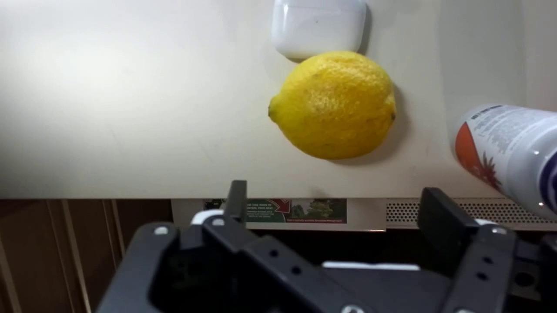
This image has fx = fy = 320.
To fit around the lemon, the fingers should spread 7 centimetres.
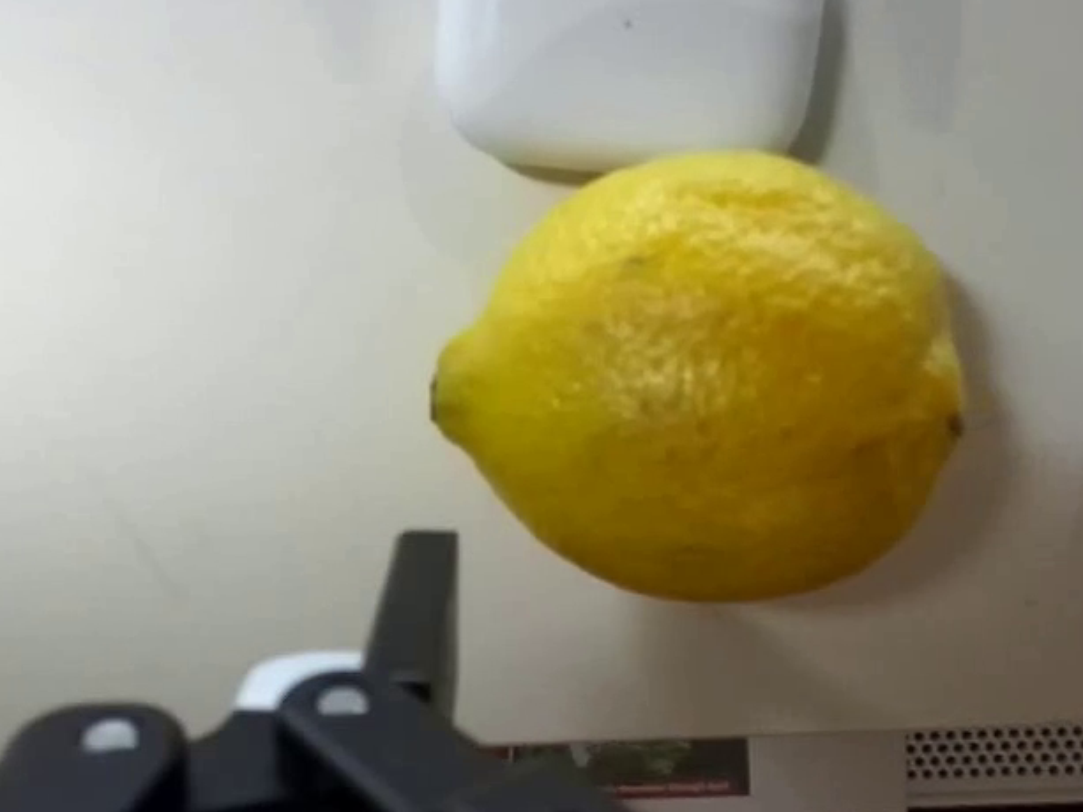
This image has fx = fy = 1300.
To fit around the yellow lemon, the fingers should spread 7 centimetres.
